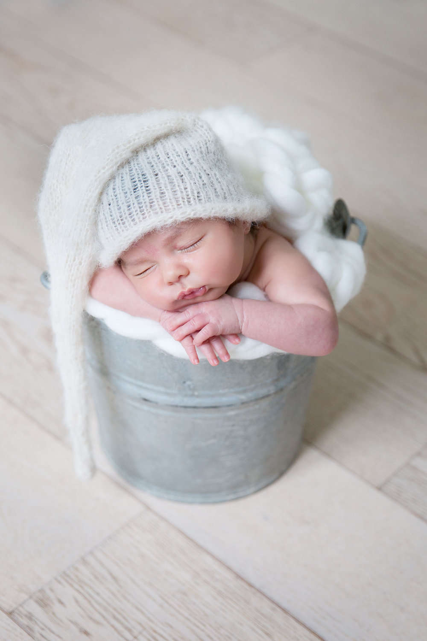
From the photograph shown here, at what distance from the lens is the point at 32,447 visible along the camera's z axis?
1.04m

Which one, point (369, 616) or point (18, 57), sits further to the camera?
point (18, 57)

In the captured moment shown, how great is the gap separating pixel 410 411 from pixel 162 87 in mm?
1119

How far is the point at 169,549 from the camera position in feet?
2.99

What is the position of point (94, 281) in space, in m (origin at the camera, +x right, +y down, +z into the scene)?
(-0.14, -0.04, 0.78)

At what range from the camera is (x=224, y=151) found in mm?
756

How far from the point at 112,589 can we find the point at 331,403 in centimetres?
46

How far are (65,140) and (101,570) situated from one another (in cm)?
54

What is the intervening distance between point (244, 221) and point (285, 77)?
4.04 feet

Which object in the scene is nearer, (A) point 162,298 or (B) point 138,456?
(A) point 162,298

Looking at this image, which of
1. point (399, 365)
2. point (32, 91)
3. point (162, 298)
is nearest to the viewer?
point (162, 298)

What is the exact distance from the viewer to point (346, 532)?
94cm

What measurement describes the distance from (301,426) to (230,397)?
0.20 m

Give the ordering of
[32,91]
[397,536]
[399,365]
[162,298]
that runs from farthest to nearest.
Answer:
[32,91] → [399,365] → [397,536] → [162,298]

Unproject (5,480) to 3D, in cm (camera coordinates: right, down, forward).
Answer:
(-30, 23, 99)

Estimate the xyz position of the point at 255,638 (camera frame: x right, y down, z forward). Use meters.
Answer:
(0.05, 0.38, 0.82)

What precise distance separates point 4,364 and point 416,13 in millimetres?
1715

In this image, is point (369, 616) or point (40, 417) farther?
point (40, 417)

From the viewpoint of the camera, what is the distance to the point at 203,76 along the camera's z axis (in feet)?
6.04

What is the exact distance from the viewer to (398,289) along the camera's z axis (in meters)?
1.31

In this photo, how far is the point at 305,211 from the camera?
83 centimetres

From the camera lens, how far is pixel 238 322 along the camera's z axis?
0.73 metres

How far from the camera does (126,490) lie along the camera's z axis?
39.0 inches
